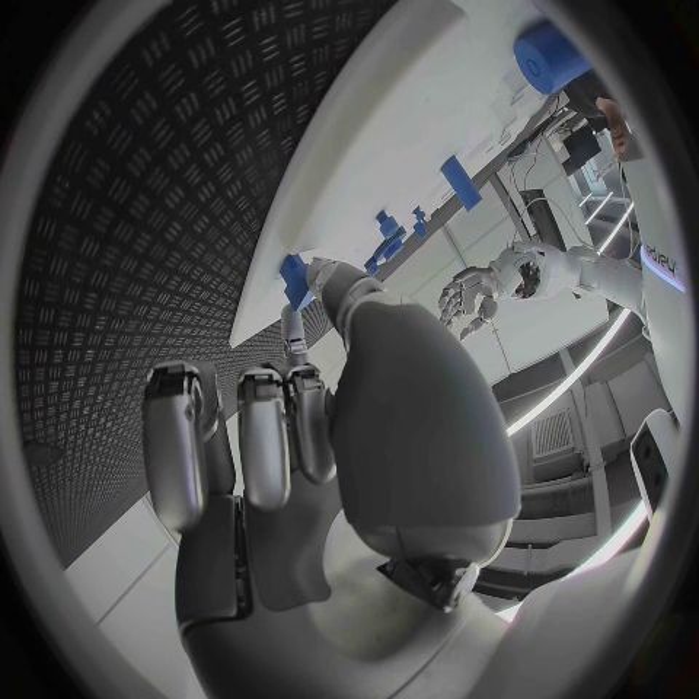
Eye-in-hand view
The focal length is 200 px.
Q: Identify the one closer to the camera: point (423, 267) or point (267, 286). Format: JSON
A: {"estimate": "point (267, 286)"}
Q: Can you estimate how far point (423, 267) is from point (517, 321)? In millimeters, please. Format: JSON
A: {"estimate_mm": 870}
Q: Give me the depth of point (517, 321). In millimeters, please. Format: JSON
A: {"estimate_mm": 1206}
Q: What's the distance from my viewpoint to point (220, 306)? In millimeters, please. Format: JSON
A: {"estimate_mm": 114}
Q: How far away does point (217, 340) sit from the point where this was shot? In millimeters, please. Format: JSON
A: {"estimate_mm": 143}
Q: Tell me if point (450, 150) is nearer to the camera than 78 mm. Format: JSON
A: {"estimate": false}
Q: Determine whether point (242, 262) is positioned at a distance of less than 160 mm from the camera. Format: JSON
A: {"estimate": true}
